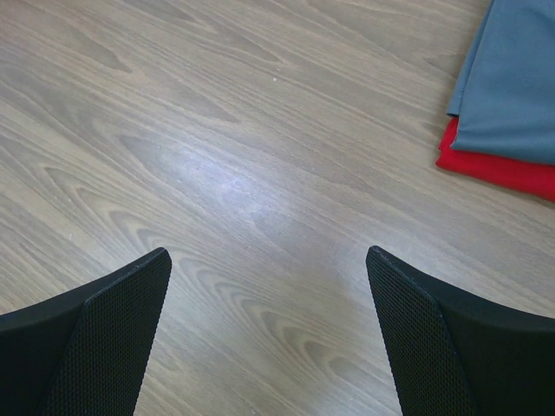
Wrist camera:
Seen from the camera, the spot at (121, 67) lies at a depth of 35.3 centimeters.
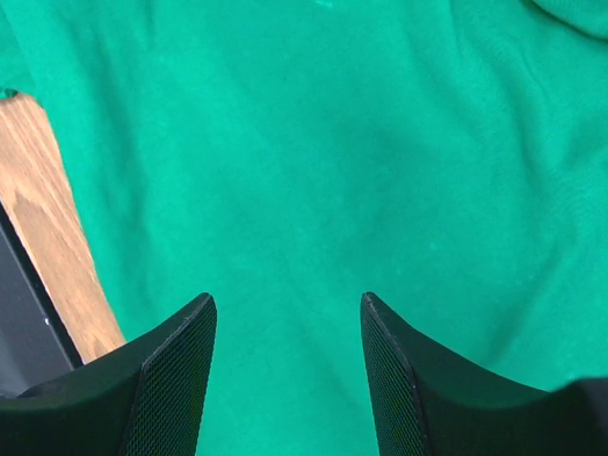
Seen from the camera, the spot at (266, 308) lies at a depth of 24.9 centimeters.
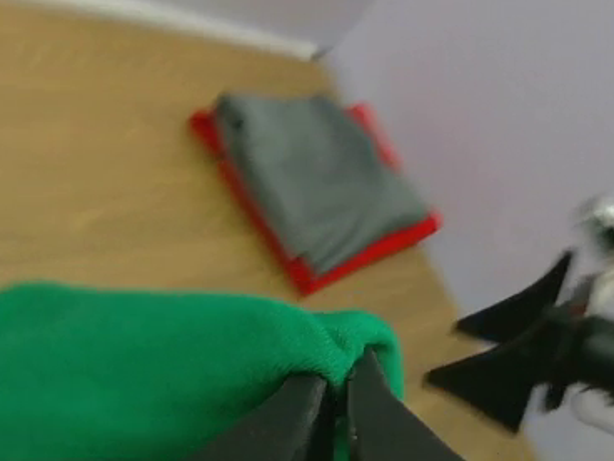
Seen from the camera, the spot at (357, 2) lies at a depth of 88.7 centimeters.
